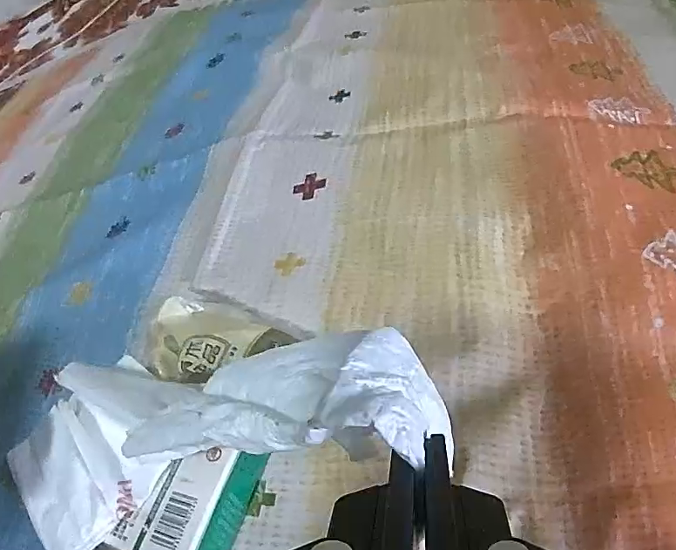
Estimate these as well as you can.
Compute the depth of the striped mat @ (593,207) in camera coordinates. 246 millimeters
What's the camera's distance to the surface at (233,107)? 413 millimeters
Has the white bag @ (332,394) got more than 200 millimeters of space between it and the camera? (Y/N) N
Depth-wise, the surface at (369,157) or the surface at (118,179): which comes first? The surface at (369,157)
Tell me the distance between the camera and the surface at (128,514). 169 millimeters
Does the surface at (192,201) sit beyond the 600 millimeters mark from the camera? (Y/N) N
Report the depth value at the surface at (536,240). 241 millimeters
